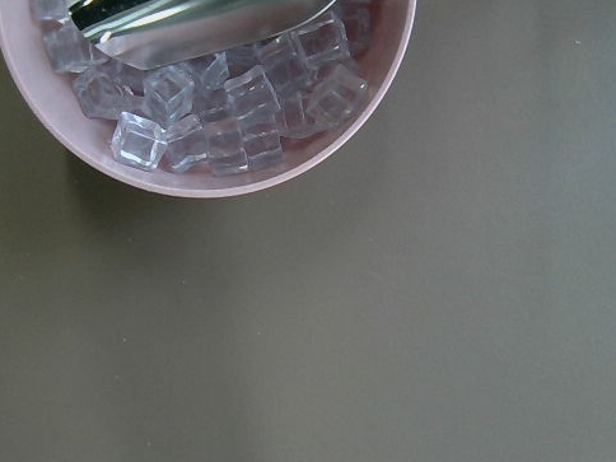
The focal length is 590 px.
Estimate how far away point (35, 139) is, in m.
0.37
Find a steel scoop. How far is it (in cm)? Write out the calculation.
Pixel: (153, 12)
Endpoints: (70, 13), (321, 13)
Apparent size = 321 - 70 = 251 px
Physical size ≈ 12.2 cm
Depth = focal length * physical size / apparent size = 590 * 12.2 / 251 = 28.7 cm
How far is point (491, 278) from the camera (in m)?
0.37
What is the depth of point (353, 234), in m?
0.37
